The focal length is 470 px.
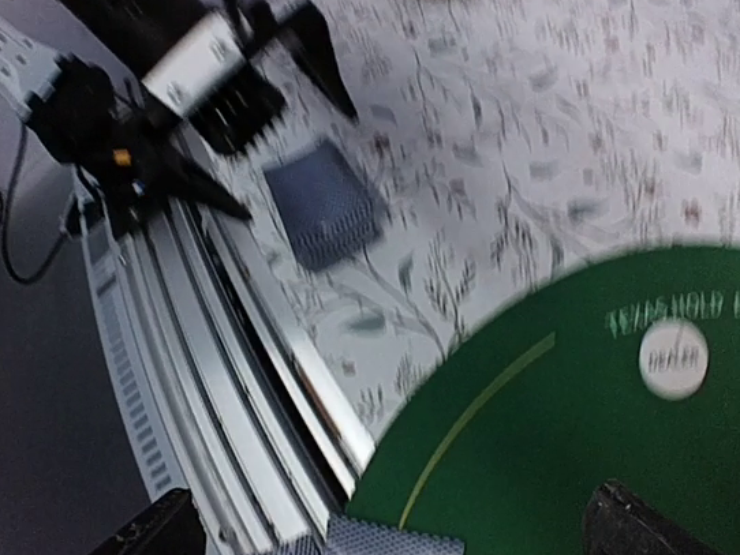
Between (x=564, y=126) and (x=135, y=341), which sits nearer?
(x=564, y=126)

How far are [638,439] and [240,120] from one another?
0.267 meters

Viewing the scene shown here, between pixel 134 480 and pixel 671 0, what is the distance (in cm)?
69.6

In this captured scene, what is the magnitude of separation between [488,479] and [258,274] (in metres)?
0.226

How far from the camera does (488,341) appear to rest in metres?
0.286

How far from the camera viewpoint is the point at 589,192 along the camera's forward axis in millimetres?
310

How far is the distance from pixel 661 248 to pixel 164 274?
1.310 ft

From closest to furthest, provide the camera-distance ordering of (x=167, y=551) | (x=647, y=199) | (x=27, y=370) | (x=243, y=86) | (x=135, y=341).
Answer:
(x=167, y=551) → (x=243, y=86) → (x=647, y=199) → (x=135, y=341) → (x=27, y=370)

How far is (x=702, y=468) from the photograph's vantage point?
0.210m

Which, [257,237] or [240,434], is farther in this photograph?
[257,237]

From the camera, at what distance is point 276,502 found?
10.98 inches

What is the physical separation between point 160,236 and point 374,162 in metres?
0.213

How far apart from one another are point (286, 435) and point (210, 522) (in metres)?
0.086

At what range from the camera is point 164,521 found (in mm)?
80

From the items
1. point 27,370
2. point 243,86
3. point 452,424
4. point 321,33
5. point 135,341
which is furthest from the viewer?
point 27,370

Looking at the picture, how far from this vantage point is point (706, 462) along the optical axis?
21.1 cm

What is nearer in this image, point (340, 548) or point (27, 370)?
point (340, 548)

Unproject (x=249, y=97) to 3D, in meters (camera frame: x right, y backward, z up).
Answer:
(-0.047, -0.167, 0.069)

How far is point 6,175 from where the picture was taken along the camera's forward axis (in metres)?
0.552

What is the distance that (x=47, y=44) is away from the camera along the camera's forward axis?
0.475 m

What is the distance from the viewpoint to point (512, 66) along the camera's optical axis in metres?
0.383

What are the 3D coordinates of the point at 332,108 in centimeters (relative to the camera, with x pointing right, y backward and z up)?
(-3.6, -41.9, 15.9)

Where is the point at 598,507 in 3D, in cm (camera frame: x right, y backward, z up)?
(5.1, -8.8, -5.2)
